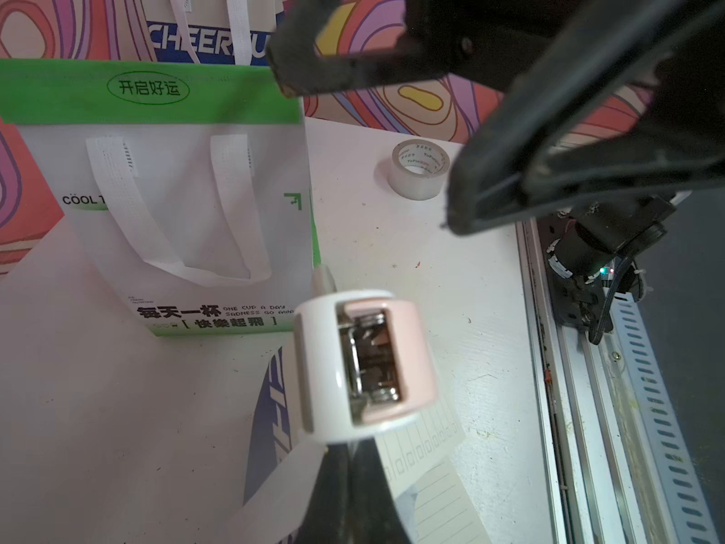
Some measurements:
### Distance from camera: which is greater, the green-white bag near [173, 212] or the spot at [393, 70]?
the green-white bag near [173, 212]

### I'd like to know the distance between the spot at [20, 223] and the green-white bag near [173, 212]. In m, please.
about 0.386 meters

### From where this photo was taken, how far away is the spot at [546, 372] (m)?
about 0.390 meters

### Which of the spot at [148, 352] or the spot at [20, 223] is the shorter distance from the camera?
the spot at [148, 352]

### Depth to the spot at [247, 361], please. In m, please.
about 0.358 meters

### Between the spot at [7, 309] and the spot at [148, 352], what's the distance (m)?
about 0.203 meters

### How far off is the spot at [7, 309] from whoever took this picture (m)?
about 0.365 meters

